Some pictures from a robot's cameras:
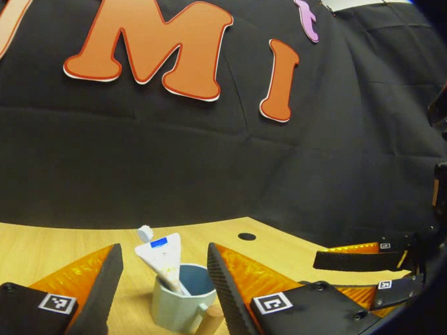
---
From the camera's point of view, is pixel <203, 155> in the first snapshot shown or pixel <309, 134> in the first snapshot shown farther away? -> Pixel <309, 134> in the first snapshot shown.
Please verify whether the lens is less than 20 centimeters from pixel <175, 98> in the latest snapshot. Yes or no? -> No.
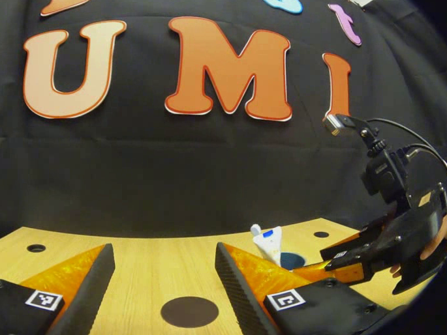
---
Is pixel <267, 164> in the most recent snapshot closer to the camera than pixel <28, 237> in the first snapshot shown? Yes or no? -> No.
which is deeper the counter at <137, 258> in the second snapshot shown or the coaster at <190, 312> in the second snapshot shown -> The counter.
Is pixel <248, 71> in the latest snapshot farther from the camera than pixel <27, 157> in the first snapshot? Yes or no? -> Yes.
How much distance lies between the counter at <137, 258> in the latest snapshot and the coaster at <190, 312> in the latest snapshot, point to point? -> About 24.5 centimeters.
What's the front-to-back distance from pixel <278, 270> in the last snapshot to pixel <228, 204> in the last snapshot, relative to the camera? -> About 53.1 centimeters.
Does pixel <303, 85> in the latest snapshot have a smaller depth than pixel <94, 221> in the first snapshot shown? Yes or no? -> No.
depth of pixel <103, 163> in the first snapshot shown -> About 41.4 centimeters.
